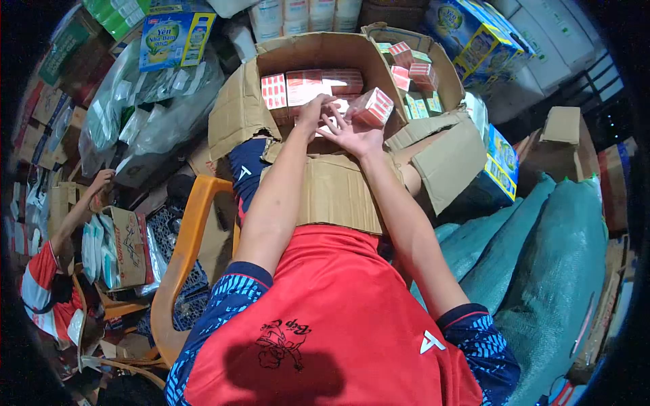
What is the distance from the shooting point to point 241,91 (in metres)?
0.460

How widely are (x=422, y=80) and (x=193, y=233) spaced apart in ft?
2.818

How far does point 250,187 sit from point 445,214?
2.627 ft

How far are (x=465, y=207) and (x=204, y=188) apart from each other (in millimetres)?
897

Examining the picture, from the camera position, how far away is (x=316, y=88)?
1.849 ft

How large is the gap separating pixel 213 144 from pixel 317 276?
43.2 cm

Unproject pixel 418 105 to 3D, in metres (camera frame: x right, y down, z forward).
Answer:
(0.350, -0.366, 0.662)

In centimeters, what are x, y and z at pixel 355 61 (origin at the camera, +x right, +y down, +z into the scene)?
(10.2, -48.7, 58.8)

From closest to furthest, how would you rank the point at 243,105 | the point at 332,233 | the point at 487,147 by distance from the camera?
the point at 332,233, the point at 243,105, the point at 487,147

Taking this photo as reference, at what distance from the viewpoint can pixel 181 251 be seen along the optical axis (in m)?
0.359

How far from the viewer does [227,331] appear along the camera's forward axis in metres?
0.170

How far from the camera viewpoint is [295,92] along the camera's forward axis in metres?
0.559

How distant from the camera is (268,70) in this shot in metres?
0.552

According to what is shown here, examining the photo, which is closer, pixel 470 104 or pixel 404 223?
pixel 404 223

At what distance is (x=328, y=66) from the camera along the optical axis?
1.934 ft

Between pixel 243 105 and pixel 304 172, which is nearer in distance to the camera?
pixel 304 172

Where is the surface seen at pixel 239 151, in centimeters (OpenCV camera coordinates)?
(-20.3, -12.5, 45.6)

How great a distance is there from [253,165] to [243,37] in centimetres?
70.0

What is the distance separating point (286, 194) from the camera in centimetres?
33.9

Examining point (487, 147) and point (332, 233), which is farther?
point (487, 147)

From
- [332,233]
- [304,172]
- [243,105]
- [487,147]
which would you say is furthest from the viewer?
[487,147]

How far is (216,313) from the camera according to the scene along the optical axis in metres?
0.188

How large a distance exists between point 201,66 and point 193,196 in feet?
1.741
